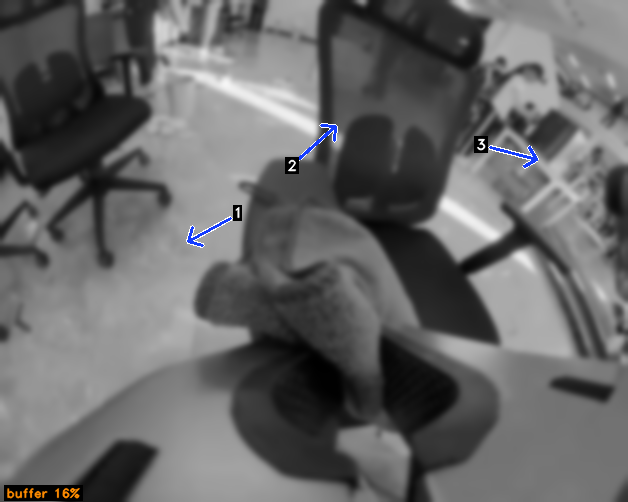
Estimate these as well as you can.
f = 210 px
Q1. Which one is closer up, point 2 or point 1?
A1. point 2

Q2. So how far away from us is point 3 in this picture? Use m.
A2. approximately 1.200 m

